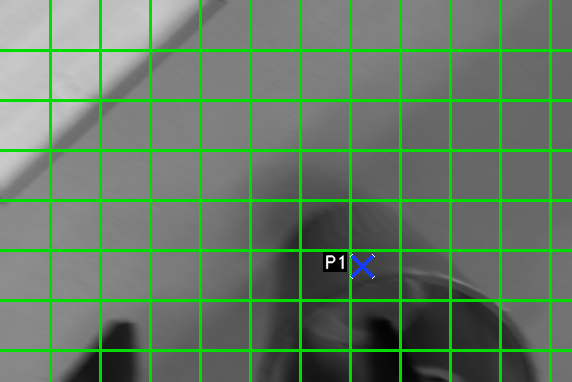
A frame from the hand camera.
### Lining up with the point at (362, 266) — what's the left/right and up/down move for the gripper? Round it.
Aligning the claw with the point at (362, 266) in the gripper's frame takes 0.04 meters right and 0.03 meters up.

